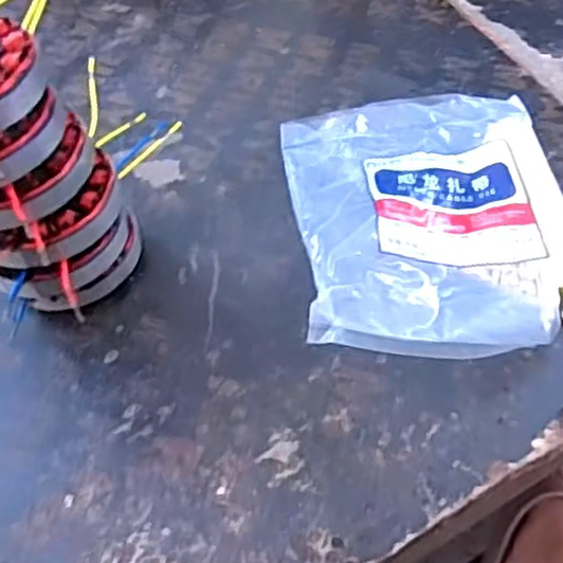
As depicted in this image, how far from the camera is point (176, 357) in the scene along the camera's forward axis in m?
0.48

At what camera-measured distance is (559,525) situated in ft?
2.24

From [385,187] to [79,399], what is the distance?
23.7cm

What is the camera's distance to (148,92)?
630mm

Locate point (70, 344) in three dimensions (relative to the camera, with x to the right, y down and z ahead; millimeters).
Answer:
(-131, 35, 494)

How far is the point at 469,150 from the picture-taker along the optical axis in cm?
53.8

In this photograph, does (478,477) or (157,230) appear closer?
(478,477)

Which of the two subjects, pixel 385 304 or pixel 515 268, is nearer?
pixel 385 304

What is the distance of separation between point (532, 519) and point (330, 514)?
1.277 feet

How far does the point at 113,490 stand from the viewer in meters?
0.44

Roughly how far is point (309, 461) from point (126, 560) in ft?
0.34

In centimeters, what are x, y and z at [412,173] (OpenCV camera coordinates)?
(9.7, -8.1, 51.6)

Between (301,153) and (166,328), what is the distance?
17.1 centimetres

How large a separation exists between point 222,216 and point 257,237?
1.47 inches

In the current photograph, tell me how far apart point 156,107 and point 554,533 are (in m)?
0.53

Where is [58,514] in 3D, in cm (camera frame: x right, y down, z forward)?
(-11.6, 12.0, 43.6)

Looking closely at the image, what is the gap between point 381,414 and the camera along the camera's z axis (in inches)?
17.43

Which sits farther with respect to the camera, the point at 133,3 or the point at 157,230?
the point at 133,3

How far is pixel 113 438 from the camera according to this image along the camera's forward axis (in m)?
0.45

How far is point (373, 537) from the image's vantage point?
405 millimetres

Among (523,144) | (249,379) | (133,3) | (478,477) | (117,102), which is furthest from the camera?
(133,3)

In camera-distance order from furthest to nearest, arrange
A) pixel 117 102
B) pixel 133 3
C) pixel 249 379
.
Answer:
pixel 133 3
pixel 117 102
pixel 249 379

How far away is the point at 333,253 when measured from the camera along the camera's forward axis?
0.44 m
